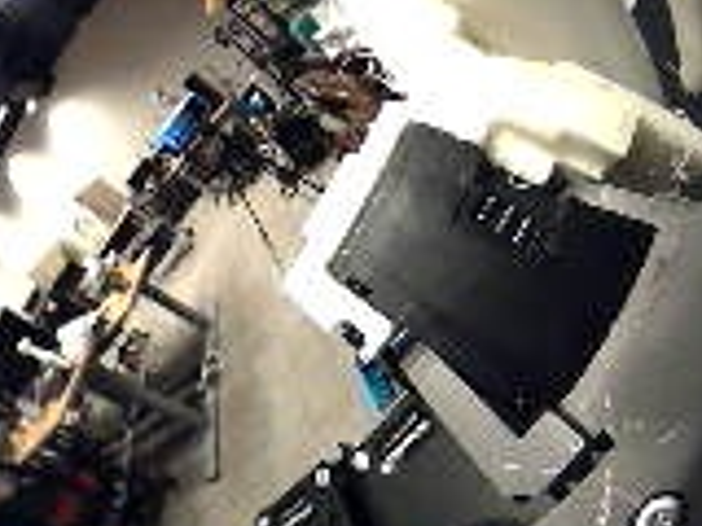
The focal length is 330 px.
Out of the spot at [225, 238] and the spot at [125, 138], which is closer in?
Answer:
spot at [225, 238]
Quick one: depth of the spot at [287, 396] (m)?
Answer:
1.54
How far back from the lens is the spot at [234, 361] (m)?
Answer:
1.97
